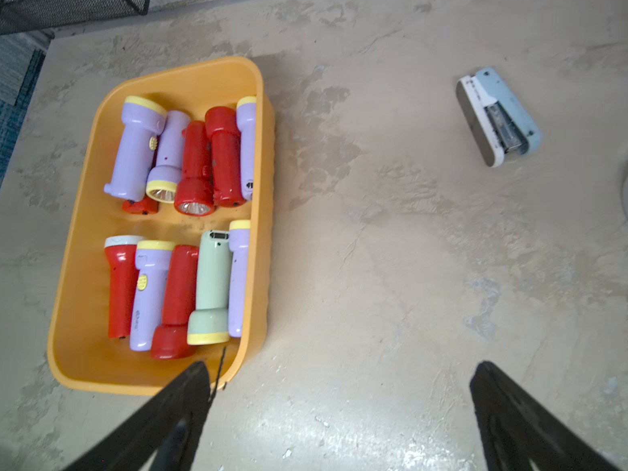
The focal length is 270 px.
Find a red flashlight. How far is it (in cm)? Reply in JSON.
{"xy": [221, 115], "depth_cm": 35.5}
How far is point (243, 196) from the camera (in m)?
0.343
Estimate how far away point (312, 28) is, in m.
0.411
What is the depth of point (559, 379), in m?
0.254
